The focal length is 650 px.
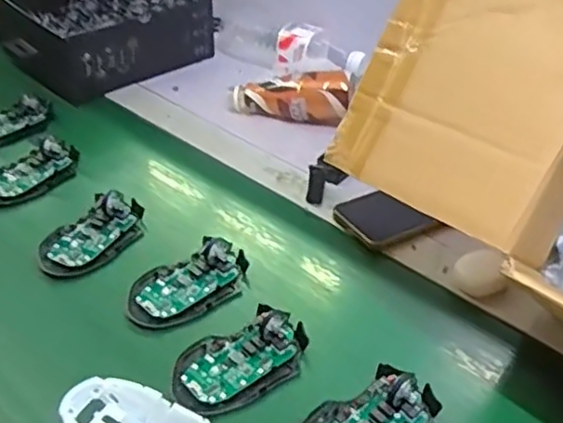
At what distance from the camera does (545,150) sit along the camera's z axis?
410 millimetres

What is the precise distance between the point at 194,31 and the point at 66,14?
179 millimetres

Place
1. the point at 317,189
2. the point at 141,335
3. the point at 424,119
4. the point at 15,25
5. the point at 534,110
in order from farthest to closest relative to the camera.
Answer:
the point at 15,25 → the point at 317,189 → the point at 141,335 → the point at 424,119 → the point at 534,110

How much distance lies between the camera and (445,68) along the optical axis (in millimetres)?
471

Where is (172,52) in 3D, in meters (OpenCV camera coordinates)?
(-0.149, -0.216, 0.918)

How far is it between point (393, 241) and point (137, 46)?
1.516ft

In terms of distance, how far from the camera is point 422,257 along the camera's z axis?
24.26 inches

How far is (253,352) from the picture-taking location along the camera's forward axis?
1.678ft

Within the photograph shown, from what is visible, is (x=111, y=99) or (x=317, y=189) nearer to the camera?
(x=317, y=189)

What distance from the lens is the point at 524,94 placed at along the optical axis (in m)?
0.430

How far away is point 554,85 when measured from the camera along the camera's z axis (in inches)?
16.48

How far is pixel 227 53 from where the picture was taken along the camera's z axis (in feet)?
3.210

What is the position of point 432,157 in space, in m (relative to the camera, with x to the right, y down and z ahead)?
(0.107, -0.038, 0.463)

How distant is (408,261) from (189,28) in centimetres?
49.4

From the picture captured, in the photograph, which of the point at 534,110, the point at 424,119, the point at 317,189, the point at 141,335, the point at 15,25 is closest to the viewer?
the point at 534,110

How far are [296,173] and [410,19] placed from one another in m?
0.265

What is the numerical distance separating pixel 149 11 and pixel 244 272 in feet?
1.506

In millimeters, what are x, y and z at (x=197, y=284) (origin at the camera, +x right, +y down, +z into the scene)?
(-75, 65, 579)

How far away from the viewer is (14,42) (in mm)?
865

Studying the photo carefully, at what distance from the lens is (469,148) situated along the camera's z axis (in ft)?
1.465

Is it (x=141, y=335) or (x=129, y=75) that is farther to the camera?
(x=129, y=75)

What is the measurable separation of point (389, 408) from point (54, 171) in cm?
46.5
